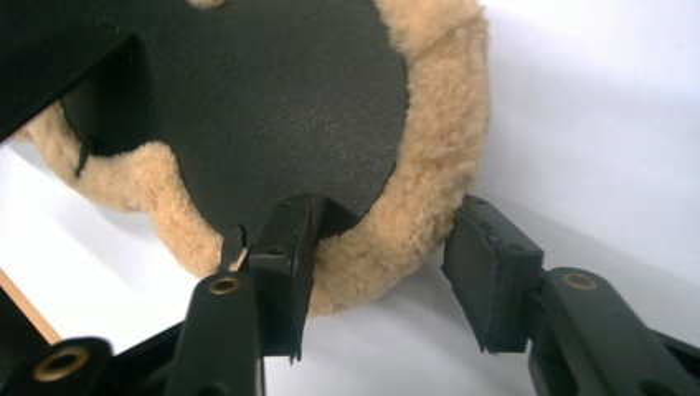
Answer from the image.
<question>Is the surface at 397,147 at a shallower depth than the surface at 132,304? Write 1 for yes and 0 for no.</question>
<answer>1</answer>
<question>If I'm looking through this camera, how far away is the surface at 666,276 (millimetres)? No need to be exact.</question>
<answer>approximately 111 mm</answer>
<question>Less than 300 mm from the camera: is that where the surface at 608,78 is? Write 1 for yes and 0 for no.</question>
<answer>1</answer>
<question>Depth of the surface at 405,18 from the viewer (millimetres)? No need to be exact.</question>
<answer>approximately 94 mm</answer>
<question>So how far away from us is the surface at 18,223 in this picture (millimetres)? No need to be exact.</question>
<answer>approximately 201 mm</answer>
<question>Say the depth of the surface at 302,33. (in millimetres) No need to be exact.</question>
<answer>approximately 108 mm</answer>
